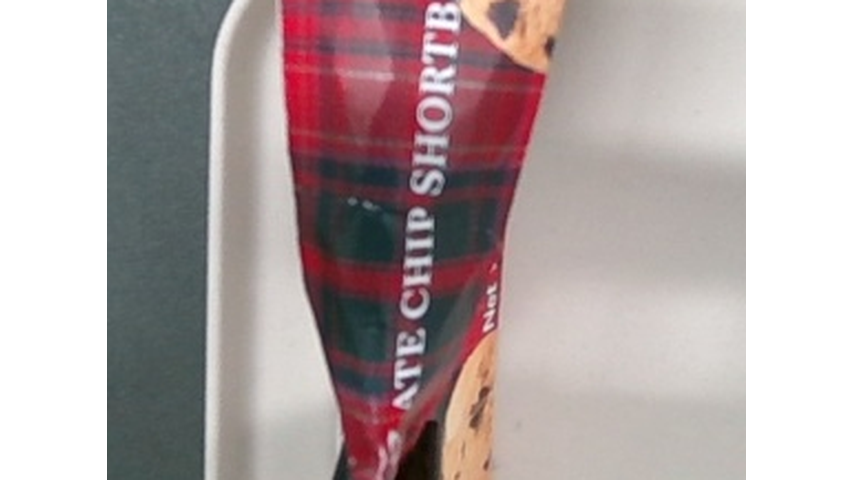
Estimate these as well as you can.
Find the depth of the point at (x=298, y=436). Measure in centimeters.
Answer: Close to 22.3cm.
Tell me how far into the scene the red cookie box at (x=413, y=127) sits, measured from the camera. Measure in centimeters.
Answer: 11.1cm.
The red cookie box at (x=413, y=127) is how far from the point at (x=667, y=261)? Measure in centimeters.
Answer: Somewhere around 12.4cm.
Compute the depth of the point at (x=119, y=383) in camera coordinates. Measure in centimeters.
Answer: I'd say 22.0cm.
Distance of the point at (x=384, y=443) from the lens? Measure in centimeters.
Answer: 12.2cm, roughly.
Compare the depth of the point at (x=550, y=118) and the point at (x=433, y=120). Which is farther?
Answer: The point at (x=550, y=118) is the farther one.
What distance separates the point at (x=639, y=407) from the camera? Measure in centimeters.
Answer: Its depth is about 22.4cm.
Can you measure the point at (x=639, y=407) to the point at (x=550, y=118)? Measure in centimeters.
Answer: Approximately 7.9cm.
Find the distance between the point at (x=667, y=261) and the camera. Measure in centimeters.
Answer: I'd estimate 21.6cm.
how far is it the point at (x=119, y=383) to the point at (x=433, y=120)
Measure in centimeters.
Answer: 14.3cm or so.
